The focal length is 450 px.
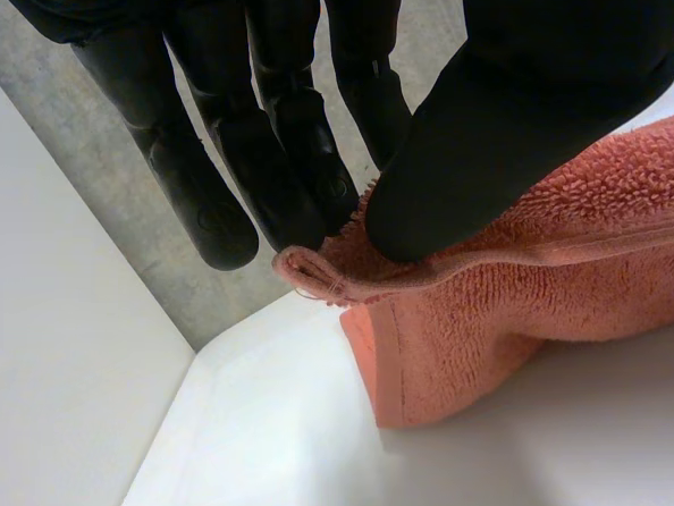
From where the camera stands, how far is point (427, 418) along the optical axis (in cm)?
22.2

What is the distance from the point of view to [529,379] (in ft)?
0.720

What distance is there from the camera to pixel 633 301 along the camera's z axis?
0.614 ft

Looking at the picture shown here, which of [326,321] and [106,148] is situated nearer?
[326,321]

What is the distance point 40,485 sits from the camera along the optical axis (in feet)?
0.993

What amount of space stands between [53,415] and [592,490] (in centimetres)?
37.2

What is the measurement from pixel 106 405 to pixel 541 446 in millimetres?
378

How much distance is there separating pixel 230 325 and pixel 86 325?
0.769 ft

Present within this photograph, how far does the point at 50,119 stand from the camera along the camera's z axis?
58.7 cm

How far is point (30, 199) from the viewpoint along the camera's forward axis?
0.487 meters

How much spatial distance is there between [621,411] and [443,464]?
79 mm

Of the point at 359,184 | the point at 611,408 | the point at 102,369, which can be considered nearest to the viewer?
the point at 611,408

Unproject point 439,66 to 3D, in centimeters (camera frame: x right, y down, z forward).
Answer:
(14.3, -25.9, 61.9)

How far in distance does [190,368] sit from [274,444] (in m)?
0.324

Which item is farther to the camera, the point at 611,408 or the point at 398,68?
the point at 398,68

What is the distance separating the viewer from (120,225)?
0.622 m

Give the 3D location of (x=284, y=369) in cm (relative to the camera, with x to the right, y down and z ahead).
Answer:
(-4.8, 10.6, 40.5)

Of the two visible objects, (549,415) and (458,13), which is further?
(458,13)

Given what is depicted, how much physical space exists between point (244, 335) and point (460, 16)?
0.521m

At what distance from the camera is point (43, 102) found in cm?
58.2

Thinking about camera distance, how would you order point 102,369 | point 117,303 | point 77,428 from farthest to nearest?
1. point 117,303
2. point 102,369
3. point 77,428

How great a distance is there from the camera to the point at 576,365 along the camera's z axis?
0.211m

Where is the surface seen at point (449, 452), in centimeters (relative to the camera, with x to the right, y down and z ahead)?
(5.3, 9.4, 20.6)
